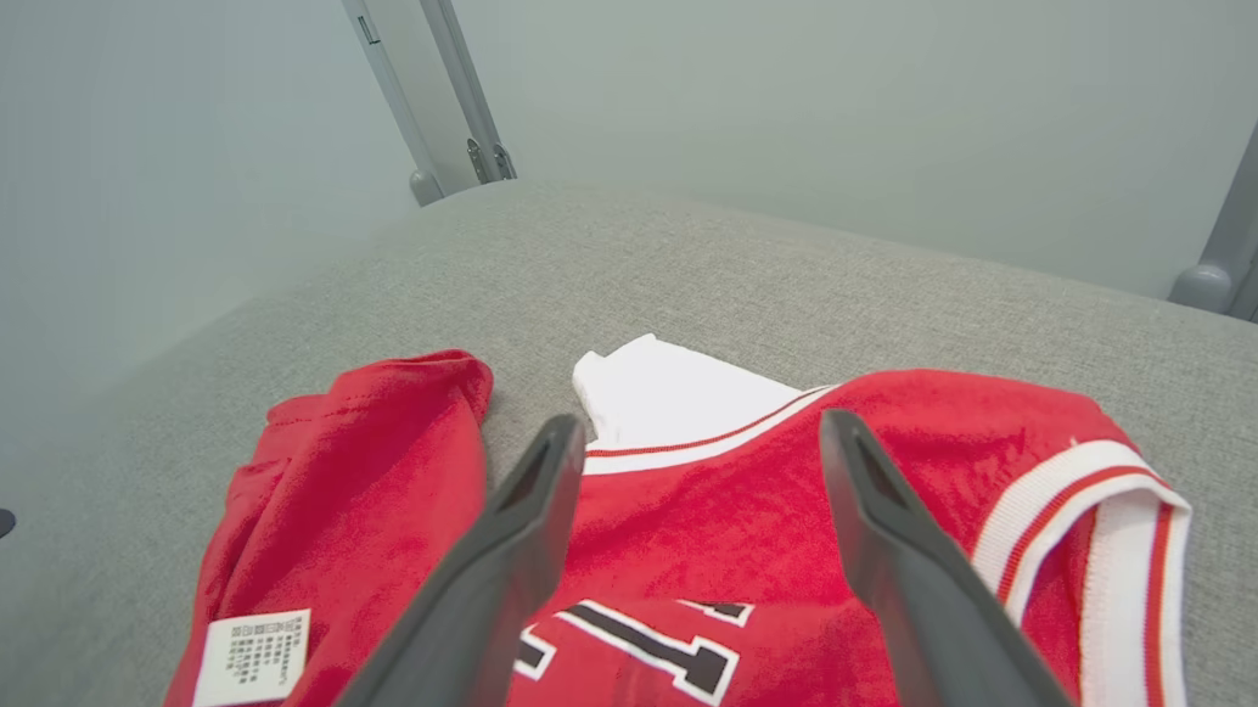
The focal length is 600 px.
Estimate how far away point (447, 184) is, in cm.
99.8
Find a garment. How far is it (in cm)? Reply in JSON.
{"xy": [706, 696], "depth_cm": 15.0}
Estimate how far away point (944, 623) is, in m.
0.069
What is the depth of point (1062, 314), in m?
0.292
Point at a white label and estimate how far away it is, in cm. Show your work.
Pixel: (257, 644)
Edge pixels: (202, 665), (305, 652)
Apparent span = sqrt((305 - 202)^2 + (665 - 652)^2) = 104 px
Physical span: about 3.1 cm
Distance from the camera = focal length * physical span / apparent span = 600 * 3.1 / 104 = 17.9 cm
